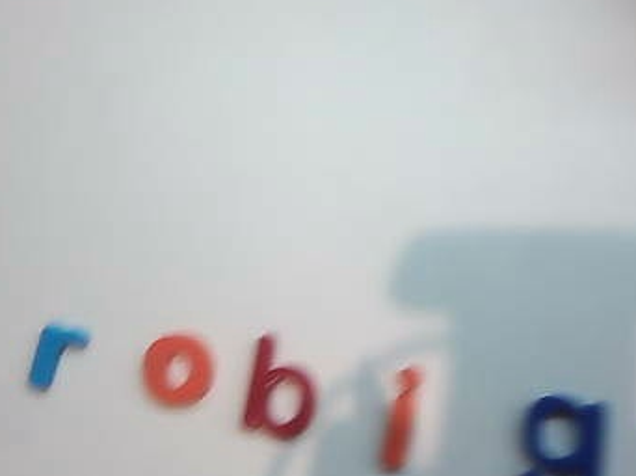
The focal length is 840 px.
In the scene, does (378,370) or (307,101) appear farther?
(307,101)

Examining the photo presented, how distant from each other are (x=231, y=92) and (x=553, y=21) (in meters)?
0.117

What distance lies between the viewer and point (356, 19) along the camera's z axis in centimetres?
31.0

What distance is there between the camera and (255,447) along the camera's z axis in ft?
0.910

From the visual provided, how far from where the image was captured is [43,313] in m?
0.303

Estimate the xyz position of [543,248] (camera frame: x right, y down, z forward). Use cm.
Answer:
(7.3, 0.3, 27.7)

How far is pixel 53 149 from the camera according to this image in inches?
12.58

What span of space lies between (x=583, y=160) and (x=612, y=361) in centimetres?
6.6

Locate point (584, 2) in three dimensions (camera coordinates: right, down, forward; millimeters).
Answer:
(92, -82, 296)

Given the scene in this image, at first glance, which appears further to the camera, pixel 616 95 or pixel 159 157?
pixel 159 157

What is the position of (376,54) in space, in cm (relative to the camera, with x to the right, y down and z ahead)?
(2.1, -6.6, 30.5)

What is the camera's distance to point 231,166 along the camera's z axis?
305 millimetres

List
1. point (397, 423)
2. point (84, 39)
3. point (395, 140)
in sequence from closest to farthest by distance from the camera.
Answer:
point (397, 423) < point (395, 140) < point (84, 39)

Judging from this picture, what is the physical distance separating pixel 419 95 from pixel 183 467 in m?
0.151

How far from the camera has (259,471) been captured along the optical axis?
0.275 m

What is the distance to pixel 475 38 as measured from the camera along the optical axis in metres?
0.300

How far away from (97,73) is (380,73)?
4.34 inches

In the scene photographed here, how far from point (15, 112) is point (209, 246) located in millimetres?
100

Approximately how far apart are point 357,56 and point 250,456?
0.145 m

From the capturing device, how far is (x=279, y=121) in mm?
305

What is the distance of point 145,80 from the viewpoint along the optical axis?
32.0 centimetres

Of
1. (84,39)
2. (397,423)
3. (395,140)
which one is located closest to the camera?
(397,423)

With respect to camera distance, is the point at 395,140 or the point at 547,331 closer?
the point at 547,331
